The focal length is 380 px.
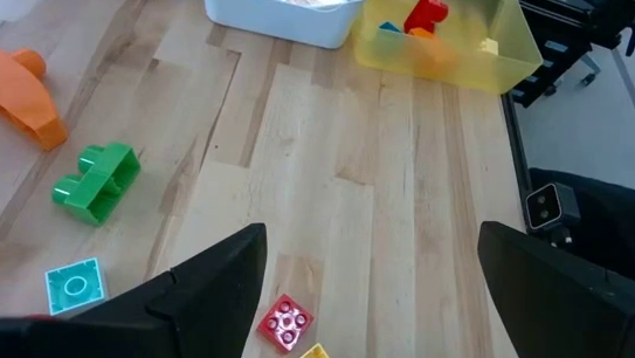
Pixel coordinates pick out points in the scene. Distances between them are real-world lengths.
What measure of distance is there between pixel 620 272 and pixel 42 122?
0.865 m

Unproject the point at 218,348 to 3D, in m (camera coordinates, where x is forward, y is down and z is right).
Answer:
(0.077, 0.034, -0.020)

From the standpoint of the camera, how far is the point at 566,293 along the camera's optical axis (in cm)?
6.9

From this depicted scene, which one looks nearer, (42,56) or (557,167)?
(42,56)

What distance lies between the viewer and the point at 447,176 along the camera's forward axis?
433 mm

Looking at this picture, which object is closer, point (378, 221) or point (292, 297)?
point (292, 297)

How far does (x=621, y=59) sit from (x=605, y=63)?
0.196 metres

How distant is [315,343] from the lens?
1.031 ft

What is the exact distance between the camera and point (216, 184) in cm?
36.5

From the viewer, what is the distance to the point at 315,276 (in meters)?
0.341

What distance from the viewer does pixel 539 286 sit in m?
0.077

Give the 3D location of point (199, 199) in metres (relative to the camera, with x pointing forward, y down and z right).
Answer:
(0.354, 0.019, -0.107)

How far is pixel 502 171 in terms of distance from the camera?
1.499ft

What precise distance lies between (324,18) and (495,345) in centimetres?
39.7

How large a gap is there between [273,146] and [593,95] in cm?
247.2

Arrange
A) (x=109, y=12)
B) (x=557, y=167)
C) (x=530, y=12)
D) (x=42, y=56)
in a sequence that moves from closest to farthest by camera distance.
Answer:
(x=42, y=56)
(x=109, y=12)
(x=530, y=12)
(x=557, y=167)

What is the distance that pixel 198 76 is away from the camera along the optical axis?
1.392 feet

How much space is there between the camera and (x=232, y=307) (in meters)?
0.083

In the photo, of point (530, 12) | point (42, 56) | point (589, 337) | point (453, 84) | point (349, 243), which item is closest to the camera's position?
point (589, 337)

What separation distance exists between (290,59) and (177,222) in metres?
0.244

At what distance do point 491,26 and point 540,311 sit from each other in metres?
0.634

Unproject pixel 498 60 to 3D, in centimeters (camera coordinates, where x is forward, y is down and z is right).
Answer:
(47.0, -15.4, 23.4)
